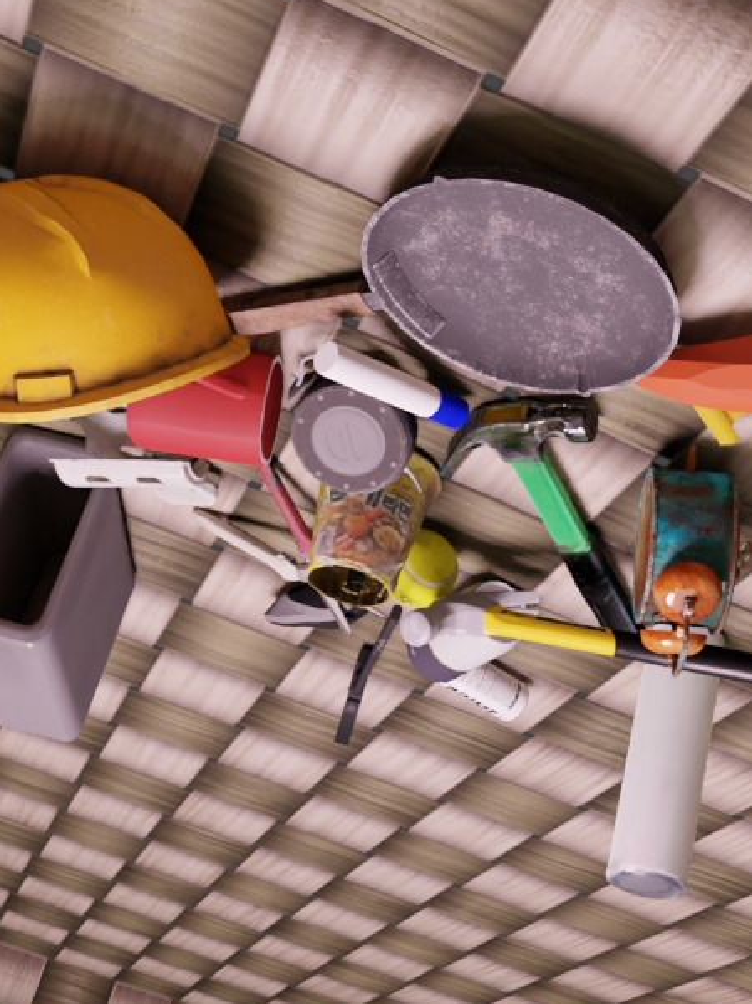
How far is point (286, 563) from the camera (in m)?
1.291
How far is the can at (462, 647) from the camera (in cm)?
134.5
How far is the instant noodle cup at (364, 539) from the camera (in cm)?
119.2
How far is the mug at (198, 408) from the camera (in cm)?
109.7
